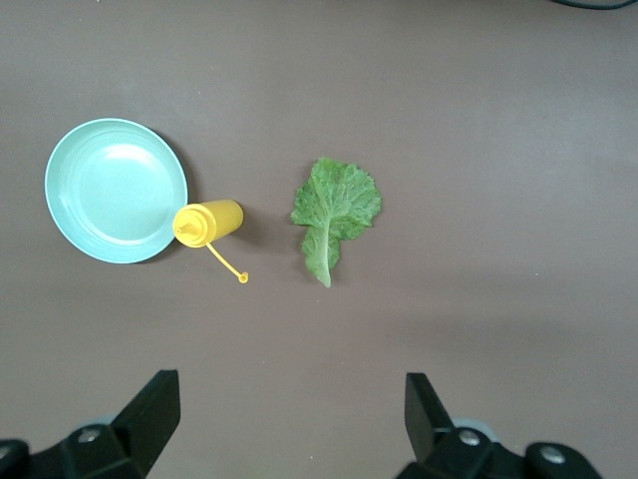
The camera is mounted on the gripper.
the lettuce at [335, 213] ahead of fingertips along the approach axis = 37.1 centimeters
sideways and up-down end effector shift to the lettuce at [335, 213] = 3.3 centimeters to the right and 5.5 centimeters up
